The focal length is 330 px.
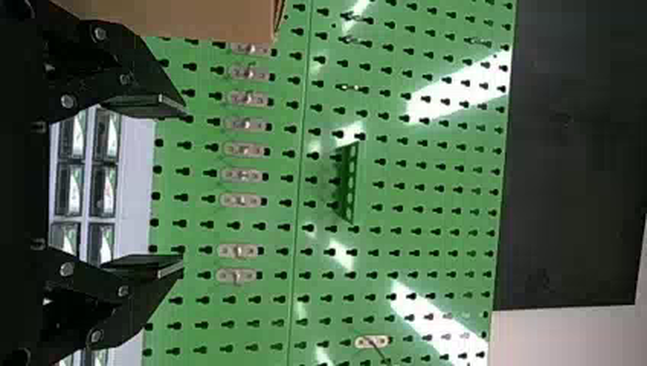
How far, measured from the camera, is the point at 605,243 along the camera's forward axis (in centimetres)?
95.2

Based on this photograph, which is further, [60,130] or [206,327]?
[206,327]

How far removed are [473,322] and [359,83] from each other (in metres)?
0.65

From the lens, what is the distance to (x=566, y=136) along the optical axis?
88.2cm

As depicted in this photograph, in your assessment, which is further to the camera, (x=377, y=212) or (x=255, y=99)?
(x=377, y=212)

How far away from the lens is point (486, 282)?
32.32 inches

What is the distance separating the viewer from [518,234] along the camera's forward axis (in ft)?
2.92

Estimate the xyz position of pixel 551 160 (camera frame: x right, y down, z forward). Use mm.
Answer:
(609, -68, 879)

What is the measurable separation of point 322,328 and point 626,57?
3.606ft

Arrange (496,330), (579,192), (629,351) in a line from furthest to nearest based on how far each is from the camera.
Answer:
(629,351), (496,330), (579,192)

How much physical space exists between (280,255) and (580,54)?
951 mm

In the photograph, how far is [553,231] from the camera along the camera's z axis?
90.6cm

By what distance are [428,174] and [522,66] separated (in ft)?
1.31

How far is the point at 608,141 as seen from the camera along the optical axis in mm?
913

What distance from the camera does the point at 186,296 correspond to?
662 millimetres

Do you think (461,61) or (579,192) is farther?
(579,192)

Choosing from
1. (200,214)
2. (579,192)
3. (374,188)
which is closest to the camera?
(200,214)

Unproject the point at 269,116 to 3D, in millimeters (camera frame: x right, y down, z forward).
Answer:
(-117, -146, 691)

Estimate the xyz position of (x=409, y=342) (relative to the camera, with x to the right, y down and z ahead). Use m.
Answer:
(0.201, 0.372, 0.779)

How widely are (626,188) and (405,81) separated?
2.471 ft

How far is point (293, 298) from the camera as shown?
2.336ft

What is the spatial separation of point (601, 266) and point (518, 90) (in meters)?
0.59

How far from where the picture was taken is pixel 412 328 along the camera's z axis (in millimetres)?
780
